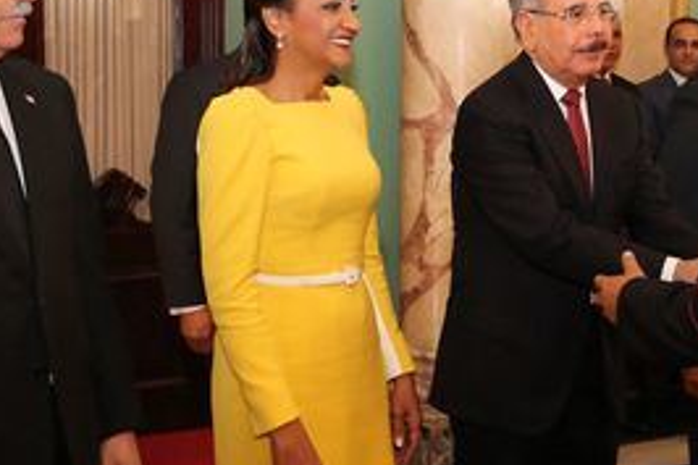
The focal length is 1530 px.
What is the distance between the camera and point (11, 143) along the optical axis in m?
2.47

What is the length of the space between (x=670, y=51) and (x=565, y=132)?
3.52 metres

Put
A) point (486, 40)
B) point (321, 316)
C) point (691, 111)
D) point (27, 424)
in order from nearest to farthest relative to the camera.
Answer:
point (27, 424), point (321, 316), point (691, 111), point (486, 40)

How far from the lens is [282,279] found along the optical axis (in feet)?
9.31

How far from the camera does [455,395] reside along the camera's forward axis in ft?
10.5

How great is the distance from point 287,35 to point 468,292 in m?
0.71

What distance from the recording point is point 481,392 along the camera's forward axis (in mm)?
3154

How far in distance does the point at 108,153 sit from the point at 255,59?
134 inches

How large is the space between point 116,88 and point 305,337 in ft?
11.7

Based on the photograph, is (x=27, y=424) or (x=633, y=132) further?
(x=633, y=132)

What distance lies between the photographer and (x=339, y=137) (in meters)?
2.90

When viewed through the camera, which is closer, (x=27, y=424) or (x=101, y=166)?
(x=27, y=424)

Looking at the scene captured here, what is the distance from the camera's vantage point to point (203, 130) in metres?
2.86

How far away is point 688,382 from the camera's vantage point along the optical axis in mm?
3379

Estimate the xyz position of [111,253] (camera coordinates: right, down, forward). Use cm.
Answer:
(-95, 8, 627)

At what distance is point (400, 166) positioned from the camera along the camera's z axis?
6.12 metres

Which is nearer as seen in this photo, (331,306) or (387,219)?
(331,306)

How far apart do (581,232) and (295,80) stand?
65cm

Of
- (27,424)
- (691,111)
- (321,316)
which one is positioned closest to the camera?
(27,424)

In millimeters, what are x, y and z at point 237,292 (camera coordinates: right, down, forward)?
(-198, 108, 2762)

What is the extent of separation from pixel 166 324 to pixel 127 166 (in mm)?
666

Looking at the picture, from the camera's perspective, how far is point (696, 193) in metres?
3.60

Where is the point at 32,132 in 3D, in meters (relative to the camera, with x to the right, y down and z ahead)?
(-0.50, -0.16, 2.49)
